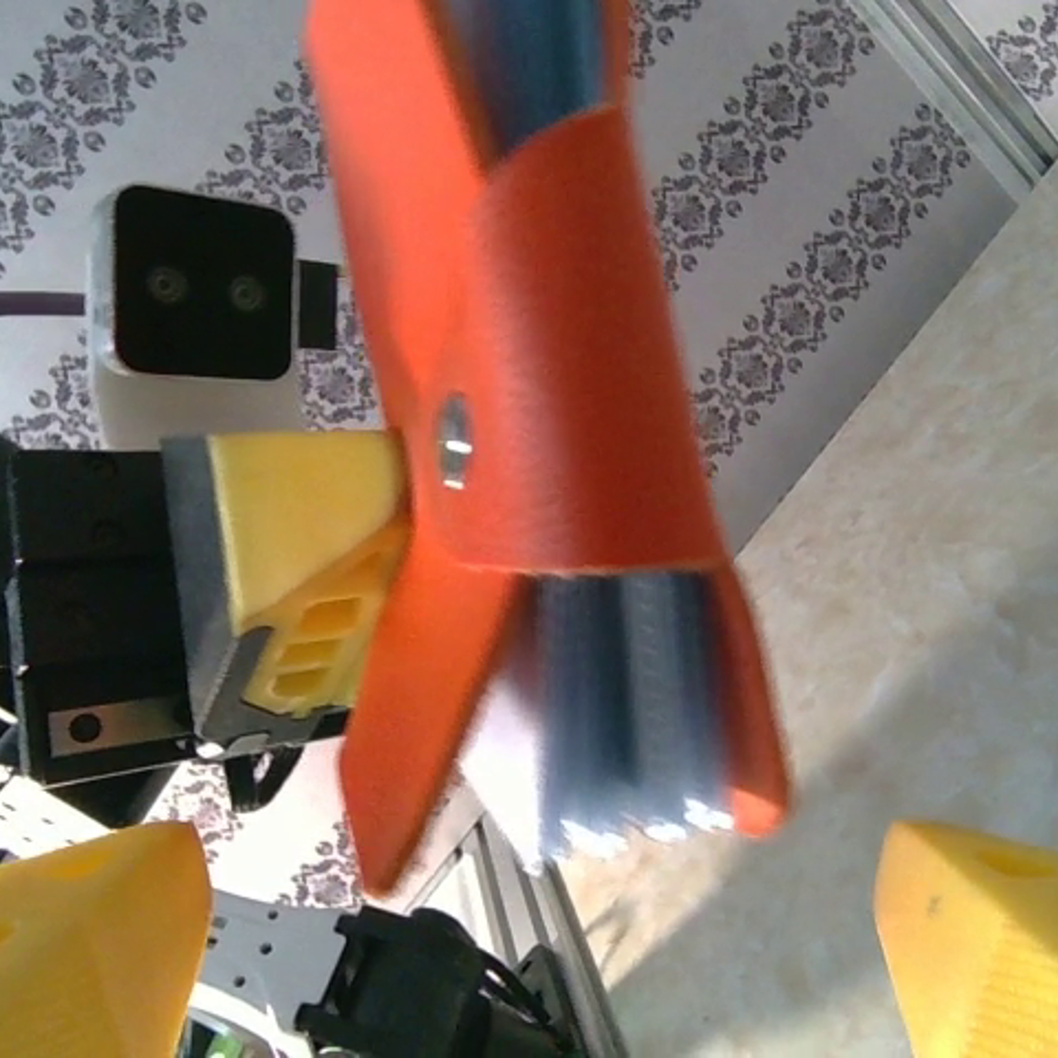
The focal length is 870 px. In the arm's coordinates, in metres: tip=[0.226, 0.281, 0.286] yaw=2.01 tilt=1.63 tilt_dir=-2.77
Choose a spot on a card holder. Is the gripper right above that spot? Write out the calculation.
Card holder: at (541, 375)
Where the gripper would land: right of the picture
Error right in the picture ≈ 0.036 m (measured in the arm's xy plane; from this camera angle, the point appears left of the landing spot)
Error up in the picture ≈ 0.014 m
Picture right, in the arm's axes = (cos(yaw), sin(yaw)) = (cos(2.01), sin(2.01)) = (-0.425, 0.905)
Picture up, in the arm's axes = (-sin(yaw), cos(yaw)) = (-0.905, -0.425)
Move = error right · picture right + error up · picture up = 0.036 · (-0.425, 0.905) + 0.014 · (-0.905, -0.425) = (-0.028, 0.027) m
Target = tip + move = (0.226, 0.281) + (-0.028, 0.027) = (0.198, 0.308) m
Length of the move = √((-0.028)² + 0.027²) = 0.039 m
Lined up (within 0.02 m)? 0.039 ≥ 0.02, so no
